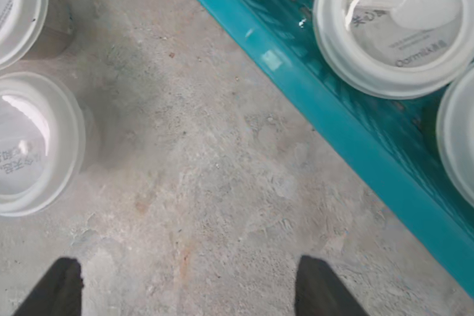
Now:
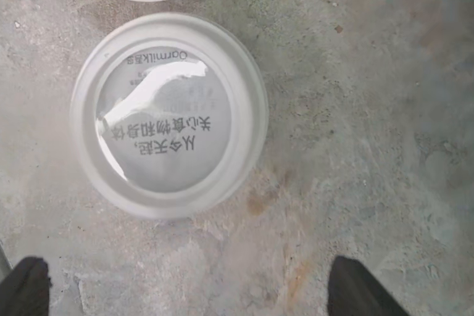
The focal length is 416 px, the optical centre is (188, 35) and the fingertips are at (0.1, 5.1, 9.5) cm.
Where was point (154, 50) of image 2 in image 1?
out of view
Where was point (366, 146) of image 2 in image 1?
[212, 136]
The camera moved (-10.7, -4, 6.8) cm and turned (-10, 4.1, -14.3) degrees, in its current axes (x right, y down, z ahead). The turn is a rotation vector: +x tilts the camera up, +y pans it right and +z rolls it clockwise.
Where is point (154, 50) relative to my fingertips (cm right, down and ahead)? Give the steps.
Same point in image 1: out of view, so can't triangulate
Estimated depth ~ 15.0 cm
Right of the camera = (x - centre x) * depth / focal length = (154 - 188) * 15.0 / 416 = -1.2 cm
Down from the camera = (y - centre y) * depth / focal length = (50 - 35) * 15.0 / 416 = 0.5 cm
From the fingertips = (right, down, depth) - fingertips = (-1.2, 0.5, 15.0) - (0.1, 5.1, 9.5) = (-1.3, -4.6, 5.5) cm
Between the fingers? no
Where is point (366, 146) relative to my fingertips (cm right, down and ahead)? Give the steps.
Same point in image 1: (212, 136)
Lens distortion: small
With the camera's turn undone = (212, 136) rotated by (10, -4.1, 14.3) degrees = (166, 61)
Parallax in x = 166 - 366 = -200 px
Pixels from centre = 166 - 188 = -22 px
Depth = (focal length * move right - pixels from centre * move ahead) / parallax = (416 * (-10.7) - (-22) * 6.8) / (-200) = (-4451.2 - (-149.6)) / (-200) = -4301.6 / (-200) = 21.5 cm
Right of the camera ~ 9.2 cm
Down from the camera ~ 5.4 cm
From the fingertips = (right, down, depth) - fingertips = (9.2, 5.4, 21.5) - (0.1, 5.1, 9.5) = (9.1, 0.3, 12.0) cm
Between the fingers? no
